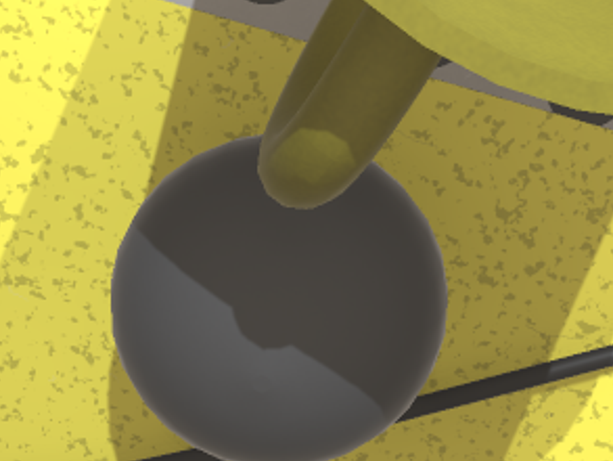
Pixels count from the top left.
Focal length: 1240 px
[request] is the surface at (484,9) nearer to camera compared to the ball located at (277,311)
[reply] yes
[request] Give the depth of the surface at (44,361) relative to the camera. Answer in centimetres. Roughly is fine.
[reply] 26 cm
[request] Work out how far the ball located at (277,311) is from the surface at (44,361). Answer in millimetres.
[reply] 86 mm
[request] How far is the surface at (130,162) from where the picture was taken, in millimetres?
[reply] 239 mm
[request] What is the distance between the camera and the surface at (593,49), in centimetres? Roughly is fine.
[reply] 12 cm
